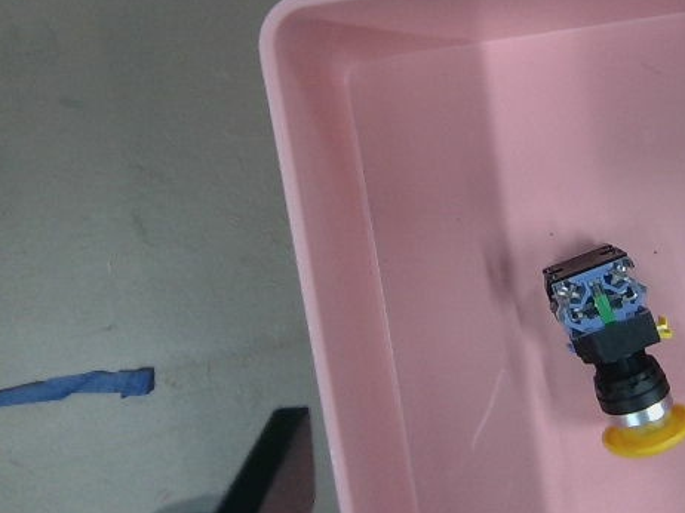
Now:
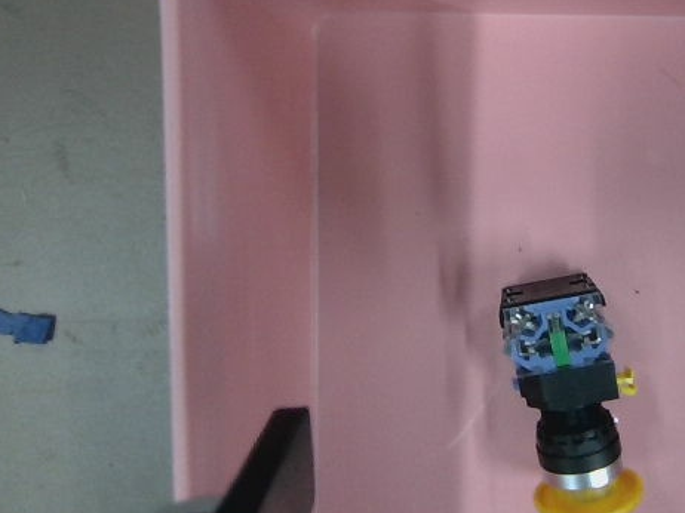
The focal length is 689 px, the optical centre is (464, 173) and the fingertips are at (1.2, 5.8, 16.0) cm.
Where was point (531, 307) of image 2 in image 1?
[574, 279]
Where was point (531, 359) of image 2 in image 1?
[582, 322]
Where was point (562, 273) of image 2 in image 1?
[591, 248]
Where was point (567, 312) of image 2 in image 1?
[604, 277]
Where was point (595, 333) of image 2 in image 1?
[631, 290]
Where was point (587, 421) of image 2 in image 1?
[637, 366]
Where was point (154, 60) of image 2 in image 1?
[207, 125]
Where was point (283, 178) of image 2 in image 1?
[349, 208]
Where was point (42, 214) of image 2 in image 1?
[127, 279]
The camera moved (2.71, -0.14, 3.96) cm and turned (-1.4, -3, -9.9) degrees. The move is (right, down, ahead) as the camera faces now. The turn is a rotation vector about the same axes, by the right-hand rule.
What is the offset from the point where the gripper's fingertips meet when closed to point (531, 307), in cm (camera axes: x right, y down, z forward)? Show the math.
Same point in image 1: (574, 279)
Lens distortion: small
Corrected for the turn = (574, 279) rotated by (1.4, 3, 9.9) degrees = (592, 283)
Shift in x = 592 - 531 = 61 px
Pixels from centre = 592 - 464 = 128 px
Depth = (focal length × move right - pixels from centre × move ahead) / shift = (689 × 2.71 - 128 × 3.96) / 61 = (1867.19 - 506.88) / 61 = 1360.31 / 61 = 22.3 cm
Right of the camera = (x - centre x) × depth / focal length = (531 - 464) × 22.3 / 689 = 2.2 cm
Down from the camera = (y - centre y) × depth / focal length = (307 - 173) × 22.3 / 689 = 4.3 cm
Offset = (right, down, depth) - fingertips = (2.2, 4.3, 22.3) - (1.2, 5.8, 16.0) = (1.0, -1.5, 6.3) cm
Is that point where the fingertips would close? no
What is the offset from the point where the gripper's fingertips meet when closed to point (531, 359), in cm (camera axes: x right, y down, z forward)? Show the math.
Same point in image 1: (582, 322)
Lens distortion: small
Corrected for the turn = (582, 322) rotated by (1.4, 3, 9.9) degrees = (592, 327)
Shift in x = 592 - 531 = 61 px
Pixels from centre = 592 - 464 = 128 px
Depth = (focal length × move right - pixels from centre × move ahead) / shift = (689 × 2.71 - 128 × 3.96) / 61 = (1867.19 - 506.88) / 61 = 1360.31 / 61 = 22.3 cm
Right of the camera = (x - centre x) × depth / focal length = (531 - 464) × 22.3 / 689 = 2.2 cm
Down from the camera = (y - centre y) × depth / focal length = (359 - 173) × 22.3 / 689 = 6.0 cm
Offset = (right, down, depth) - fingertips = (2.2, 6.0, 22.3) - (1.2, 5.8, 16.0) = (1.0, 0.2, 6.3) cm
Is that point where the fingertips would close? no
